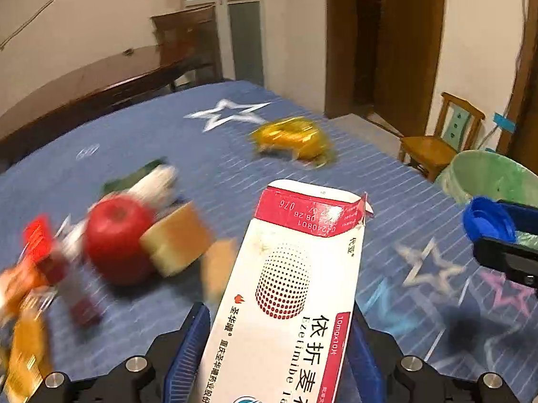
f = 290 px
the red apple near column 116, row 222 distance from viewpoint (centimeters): 21.0
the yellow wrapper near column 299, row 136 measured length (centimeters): 9.6
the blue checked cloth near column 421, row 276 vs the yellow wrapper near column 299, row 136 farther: yellow wrapper
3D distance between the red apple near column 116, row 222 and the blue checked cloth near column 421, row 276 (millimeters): 262
